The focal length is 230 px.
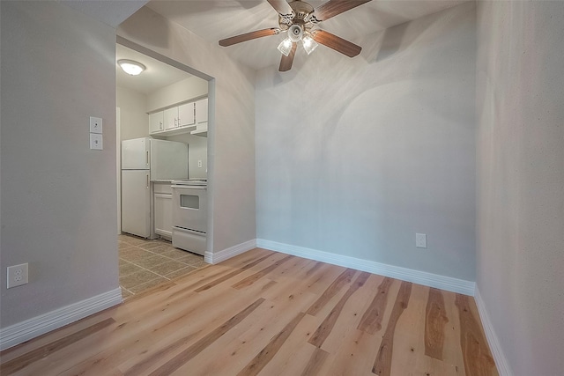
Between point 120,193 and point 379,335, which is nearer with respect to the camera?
point 379,335

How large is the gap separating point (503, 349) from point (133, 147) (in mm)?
4451

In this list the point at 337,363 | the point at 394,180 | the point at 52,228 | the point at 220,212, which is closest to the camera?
the point at 337,363

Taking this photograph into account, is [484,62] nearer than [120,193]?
Yes

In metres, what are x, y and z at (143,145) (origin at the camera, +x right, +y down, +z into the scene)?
(-2.11, -0.64, 3.46)

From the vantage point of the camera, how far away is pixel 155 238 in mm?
3516

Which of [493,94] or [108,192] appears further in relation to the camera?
[108,192]

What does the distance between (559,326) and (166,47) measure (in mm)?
2795

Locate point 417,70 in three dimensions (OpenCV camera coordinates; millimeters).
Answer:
(1176, -1026, 1979)

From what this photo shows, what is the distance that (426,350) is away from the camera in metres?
1.25

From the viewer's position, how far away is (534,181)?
2.66 ft

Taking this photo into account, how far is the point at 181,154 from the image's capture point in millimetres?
3932

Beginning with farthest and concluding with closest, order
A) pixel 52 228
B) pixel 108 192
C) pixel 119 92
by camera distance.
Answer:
1. pixel 119 92
2. pixel 108 192
3. pixel 52 228

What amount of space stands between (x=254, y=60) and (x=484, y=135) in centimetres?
237

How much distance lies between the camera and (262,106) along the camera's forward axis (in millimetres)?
2934

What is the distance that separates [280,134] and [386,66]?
1289mm

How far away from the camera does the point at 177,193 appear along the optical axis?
298 centimetres

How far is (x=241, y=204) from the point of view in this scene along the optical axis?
9.28 feet

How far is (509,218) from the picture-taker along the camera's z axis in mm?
1033

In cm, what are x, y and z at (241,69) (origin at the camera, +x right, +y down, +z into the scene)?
(-49, -145, 279)

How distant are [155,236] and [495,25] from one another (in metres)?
4.20

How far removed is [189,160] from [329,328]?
3562 millimetres

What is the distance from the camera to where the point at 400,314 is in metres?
1.57
